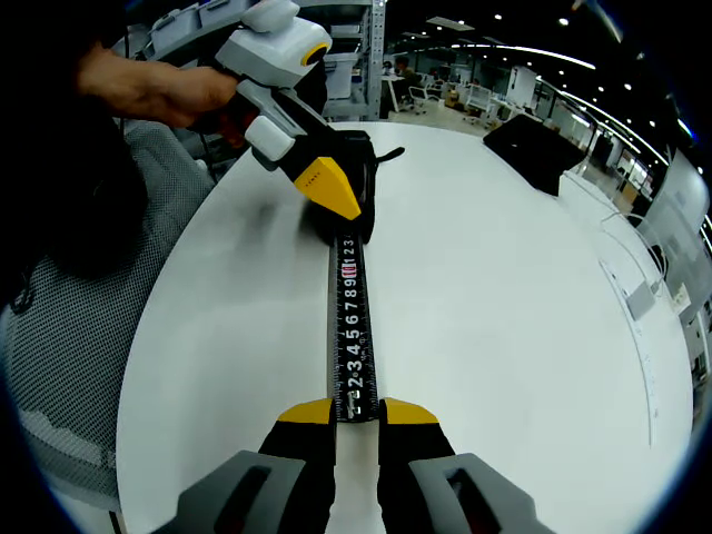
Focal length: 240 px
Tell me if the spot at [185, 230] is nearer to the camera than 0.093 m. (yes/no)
No
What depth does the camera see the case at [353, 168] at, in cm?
Approx. 16.0 cm
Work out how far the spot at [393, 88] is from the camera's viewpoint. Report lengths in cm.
Approx. 263.2 cm
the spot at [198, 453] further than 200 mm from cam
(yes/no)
No
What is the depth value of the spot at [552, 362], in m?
Approx. 0.139 m
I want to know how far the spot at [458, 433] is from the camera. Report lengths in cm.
Approx. 11.5 cm
